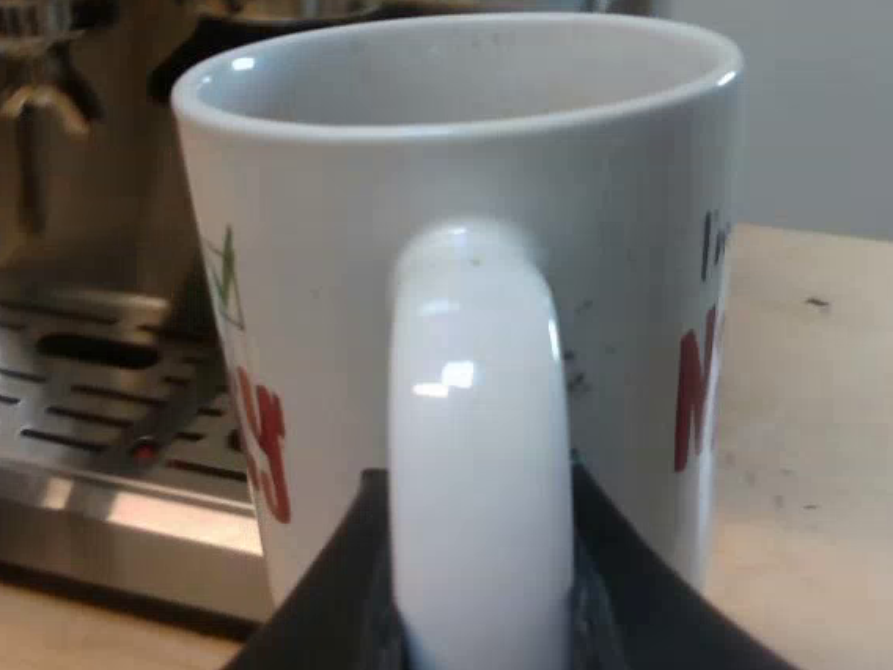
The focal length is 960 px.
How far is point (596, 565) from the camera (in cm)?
8.3
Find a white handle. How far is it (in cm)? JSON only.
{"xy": [477, 398], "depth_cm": 8.8}
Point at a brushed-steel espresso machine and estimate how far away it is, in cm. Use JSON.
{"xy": [96, 466], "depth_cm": 35.6}
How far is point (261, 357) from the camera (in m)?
0.13
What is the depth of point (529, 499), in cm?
8.5
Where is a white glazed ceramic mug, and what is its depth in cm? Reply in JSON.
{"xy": [499, 187], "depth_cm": 11.3}
